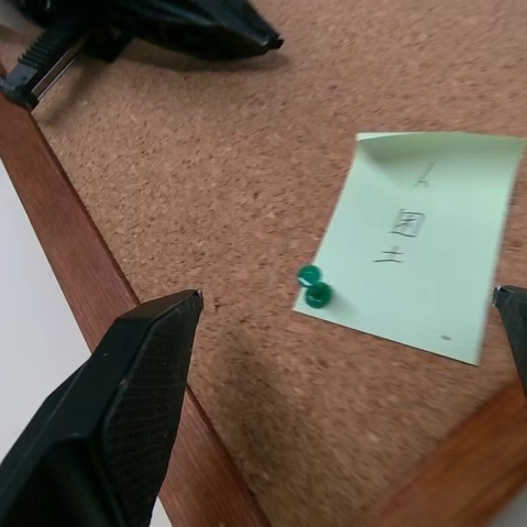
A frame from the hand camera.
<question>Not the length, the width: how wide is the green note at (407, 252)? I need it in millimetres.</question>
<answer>around 51 mm</answer>
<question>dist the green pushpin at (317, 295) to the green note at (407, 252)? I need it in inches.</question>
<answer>around 1.2 in</answer>
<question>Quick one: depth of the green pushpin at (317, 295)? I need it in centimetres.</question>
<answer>around 12.2 cm</answer>
